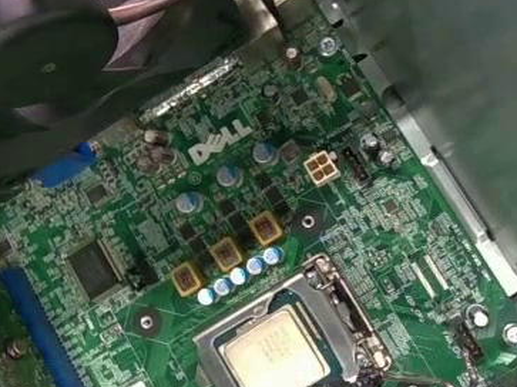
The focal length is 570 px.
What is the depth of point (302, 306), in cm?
21.4
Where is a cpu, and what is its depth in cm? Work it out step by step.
Pixel: (275, 362)
Endpoints: (237, 381), (311, 338)
Span in the image = √((311 − 237)² + (381 − 338)²) = 86 px
True span ≈ 3.3 cm
Distance = focal length × true span / span in the image = 570 × 3.3 / 86 = 21.9 cm
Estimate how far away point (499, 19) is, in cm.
10.5
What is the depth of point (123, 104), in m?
0.180
